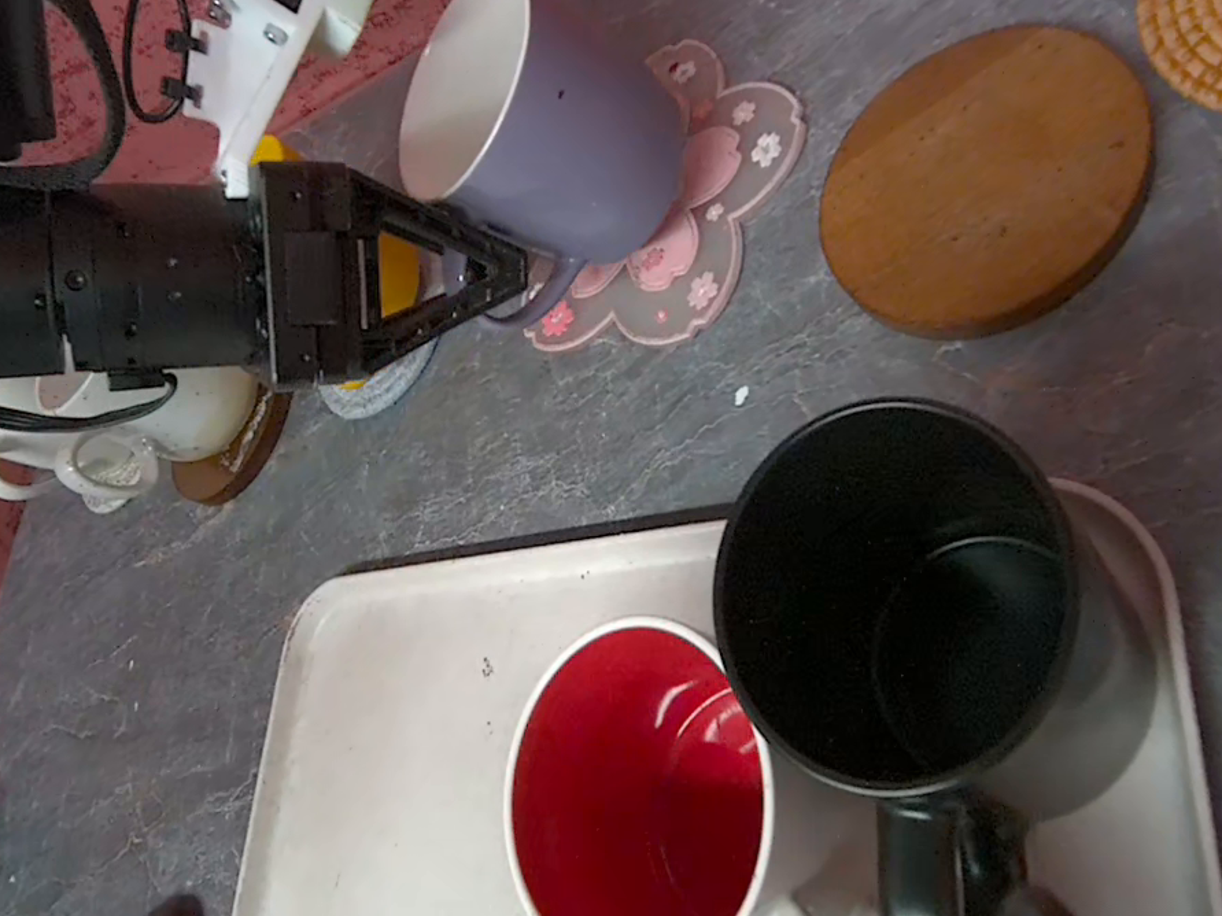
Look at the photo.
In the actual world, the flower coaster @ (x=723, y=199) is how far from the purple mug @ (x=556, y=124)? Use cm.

9.7 cm

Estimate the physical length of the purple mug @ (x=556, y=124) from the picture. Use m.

0.118 m

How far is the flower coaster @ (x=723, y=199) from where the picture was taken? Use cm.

39.9 cm

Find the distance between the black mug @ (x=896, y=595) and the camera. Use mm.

286 mm

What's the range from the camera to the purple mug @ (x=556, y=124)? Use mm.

331 mm

